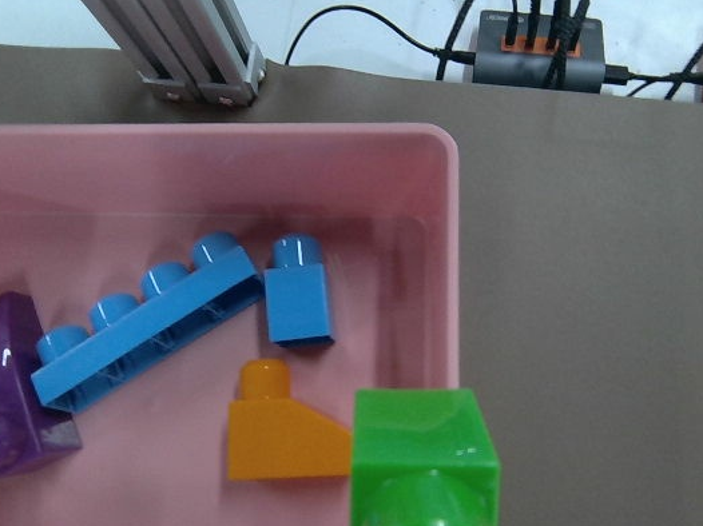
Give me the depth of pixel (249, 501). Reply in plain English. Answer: It's about 330 millimeters away.
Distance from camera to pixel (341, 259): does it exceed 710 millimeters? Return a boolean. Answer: False
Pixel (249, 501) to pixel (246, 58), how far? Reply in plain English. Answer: Close to 247 millimeters.
